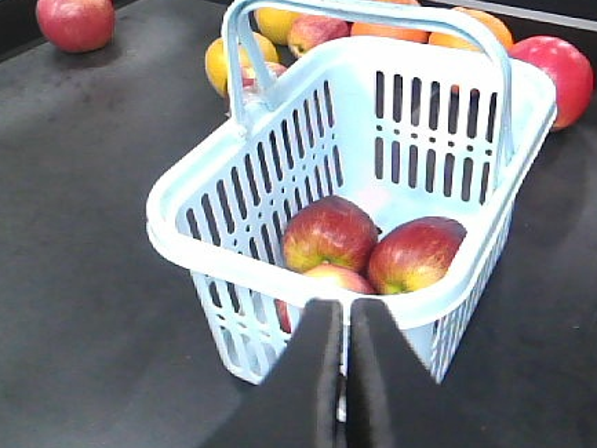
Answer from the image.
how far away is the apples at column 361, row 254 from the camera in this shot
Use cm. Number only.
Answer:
50.2
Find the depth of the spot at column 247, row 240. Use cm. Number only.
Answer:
50.3
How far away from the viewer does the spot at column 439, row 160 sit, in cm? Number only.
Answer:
57.4
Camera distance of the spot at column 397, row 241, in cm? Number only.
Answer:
47.6
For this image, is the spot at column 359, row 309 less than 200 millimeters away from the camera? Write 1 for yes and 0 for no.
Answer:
1
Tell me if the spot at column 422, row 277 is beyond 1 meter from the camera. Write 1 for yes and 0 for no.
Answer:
0
